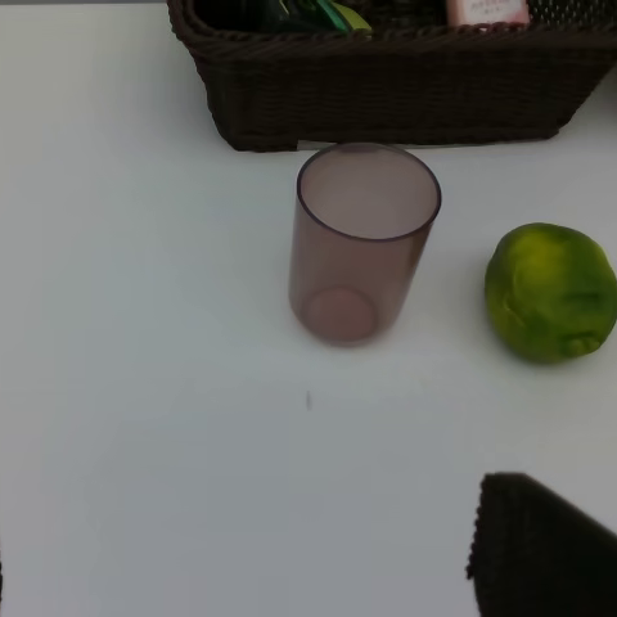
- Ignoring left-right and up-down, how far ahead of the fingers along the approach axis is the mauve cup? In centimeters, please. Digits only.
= 28.2
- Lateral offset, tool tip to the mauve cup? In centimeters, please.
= right by 7.7
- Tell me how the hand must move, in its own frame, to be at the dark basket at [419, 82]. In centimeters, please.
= right by 12.5, then up by 1.7, then forward by 39.2
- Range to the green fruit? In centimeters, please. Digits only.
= 39.9
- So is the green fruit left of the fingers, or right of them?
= right
